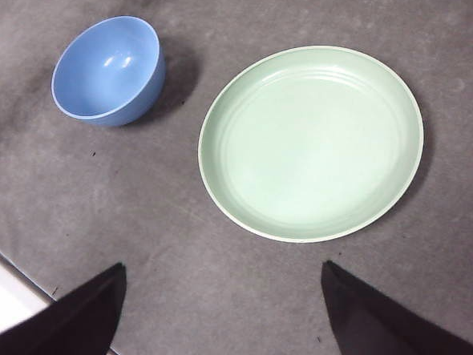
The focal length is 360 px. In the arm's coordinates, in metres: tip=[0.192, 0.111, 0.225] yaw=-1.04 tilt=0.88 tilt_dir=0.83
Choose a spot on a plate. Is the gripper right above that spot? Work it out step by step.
Plate: pixel (311, 142)
Where the gripper would land: (306, 327)
Error right in the image ≈ 0.021 m
Error up in the image ≈ 0.170 m
Image right, in the arm's axes = (cos(yaw), sin(yaw)) = (cos(-1.04), sin(-1.04)) = (0.506, -0.862)
Image up, in the arm's axes = (-sin(yaw), cos(yaw)) = (0.862, 0.506)
Move = error right · image right + error up · image up = 0.021 · (0.506, -0.862) + 0.170 · (0.862, 0.506) = (0.157, 0.068) m
Goal = tip + move = (0.192, 0.111) + (0.157, 0.068) = (0.349, 0.179) m
Distance to move = √(0.157² + 0.068²) = 0.171 m
Lined up (within 0.02 m)? 0.171 ≥ 0.02, so no
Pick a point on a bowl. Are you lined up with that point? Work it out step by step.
Bowl: pixel (107, 70)
Where the gripper would land: (306, 327)
Error right in the image ≈ -0.217 m
Error up in the image ≈ 0.306 m
Image right, in the arm's axes = (cos(yaw), sin(yaw)) = (cos(-1.04), sin(-1.04)) = (0.506, -0.862)
Image up, in the arm's axes = (-sin(yaw), cos(yaw)) = (0.862, 0.506)
Move = error right · image right + error up · image up = -0.217 · (0.506, -0.862) + 0.306 · (0.862, 0.506) = (0.154, 0.342) m
Goal = tip + move = (0.192, 0.111) + (0.154, 0.342) = (0.346, 0.453) m
Distance to move = √(0.154² + 0.342²) = 0.375 m
Lined up (within 0.02 m)? 0.375 ≥ 0.02, so no
